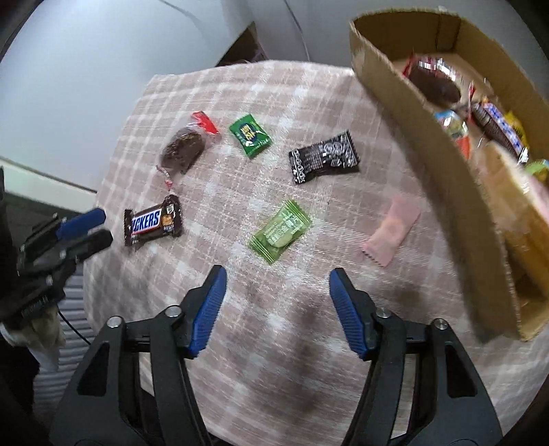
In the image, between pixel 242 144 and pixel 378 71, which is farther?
pixel 242 144

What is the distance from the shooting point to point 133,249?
0.20 metres

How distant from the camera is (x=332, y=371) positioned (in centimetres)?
12.0

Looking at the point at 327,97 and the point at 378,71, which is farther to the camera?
the point at 327,97

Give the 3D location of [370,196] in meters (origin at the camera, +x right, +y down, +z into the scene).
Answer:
(0.067, -0.015, 0.138)

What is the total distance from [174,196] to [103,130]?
0.785 feet

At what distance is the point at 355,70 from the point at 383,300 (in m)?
0.19

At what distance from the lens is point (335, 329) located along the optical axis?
0.421 feet

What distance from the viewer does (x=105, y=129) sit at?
251mm

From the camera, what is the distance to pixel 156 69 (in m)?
0.29

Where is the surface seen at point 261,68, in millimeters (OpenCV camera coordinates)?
(-15, -162, 190)

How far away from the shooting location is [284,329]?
0.454 ft

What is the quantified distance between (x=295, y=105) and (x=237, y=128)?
56 mm

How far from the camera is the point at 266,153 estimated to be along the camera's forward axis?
16.9cm

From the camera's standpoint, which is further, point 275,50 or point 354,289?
point 275,50

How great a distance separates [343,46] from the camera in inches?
17.26

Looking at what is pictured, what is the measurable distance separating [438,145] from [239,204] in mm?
147

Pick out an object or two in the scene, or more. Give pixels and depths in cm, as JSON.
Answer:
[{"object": "light green candy", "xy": [280, 232], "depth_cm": 14.9}, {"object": "pink wrapper", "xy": [393, 230], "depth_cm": 12.5}, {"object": "cardboard box", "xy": [429, 137], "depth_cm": 9.3}, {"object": "dark green packet", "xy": [250, 136], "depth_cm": 17.1}, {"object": "black packet", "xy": [324, 157], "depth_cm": 14.3}]
